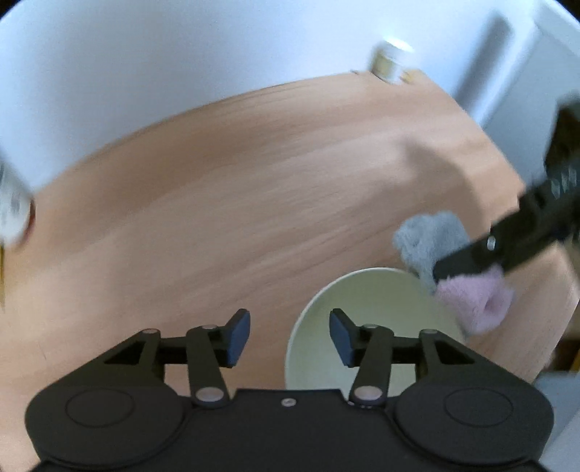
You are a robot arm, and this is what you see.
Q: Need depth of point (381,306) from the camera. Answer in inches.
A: 6.7 in
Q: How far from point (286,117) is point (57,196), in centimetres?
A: 30.1 cm
